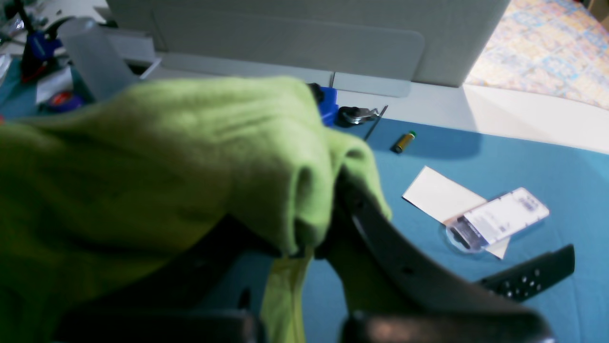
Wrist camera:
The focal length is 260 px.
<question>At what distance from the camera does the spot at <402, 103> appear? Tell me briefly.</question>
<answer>The spot at <402, 103> lies at roughly 45.5 centimetres from the camera.</answer>
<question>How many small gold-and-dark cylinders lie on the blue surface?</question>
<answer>One</answer>
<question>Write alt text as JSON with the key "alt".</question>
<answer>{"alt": "A green cloth held by a dark gripper above a blue tabletop with small items on it"}</answer>
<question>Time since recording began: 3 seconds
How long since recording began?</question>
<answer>3 seconds</answer>
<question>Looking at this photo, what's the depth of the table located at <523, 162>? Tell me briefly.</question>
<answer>From the viewpoint of this photo, the table located at <523, 162> is 36.4 centimetres away.</answer>
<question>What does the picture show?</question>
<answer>A dark gripper holds a crumpled green cloth over a blue work surface scattered with small objects, with a grey panel behind.</answer>
